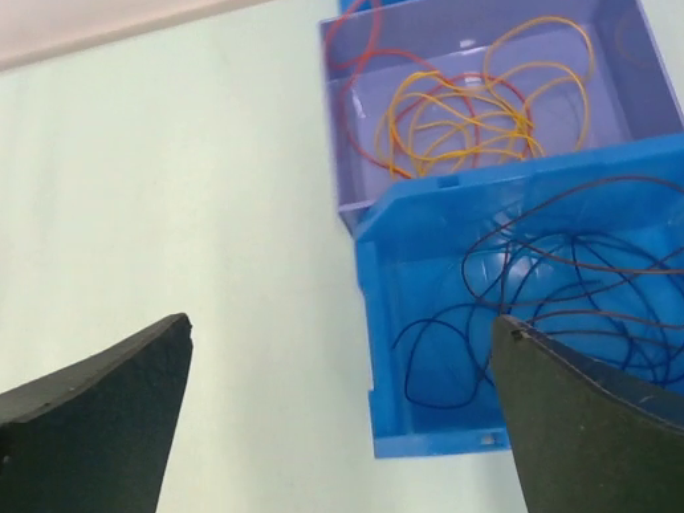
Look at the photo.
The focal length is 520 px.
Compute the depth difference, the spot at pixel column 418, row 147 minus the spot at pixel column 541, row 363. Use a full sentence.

The depth of the spot at pixel column 418, row 147 exceeds that of the spot at pixel column 541, row 363 by 0.316 metres.

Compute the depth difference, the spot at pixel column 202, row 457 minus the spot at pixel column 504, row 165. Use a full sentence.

The depth of the spot at pixel column 202, row 457 exceeds that of the spot at pixel column 504, row 165 by 0.094 metres.

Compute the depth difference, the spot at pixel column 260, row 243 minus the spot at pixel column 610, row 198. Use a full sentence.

The depth of the spot at pixel column 260, row 243 exceeds that of the spot at pixel column 610, row 198 by 0.115 metres.

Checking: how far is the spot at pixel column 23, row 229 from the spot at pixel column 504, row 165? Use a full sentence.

Taking depth into account, the spot at pixel column 23, row 229 and the spot at pixel column 504, row 165 are 0.451 metres apart.

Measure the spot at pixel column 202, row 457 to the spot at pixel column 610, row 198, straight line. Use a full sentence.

The spot at pixel column 202, row 457 and the spot at pixel column 610, row 198 sit about 0.337 metres from each other.

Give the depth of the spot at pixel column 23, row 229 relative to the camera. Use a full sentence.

From the viewpoint of this photo, the spot at pixel column 23, row 229 is 0.498 metres away.

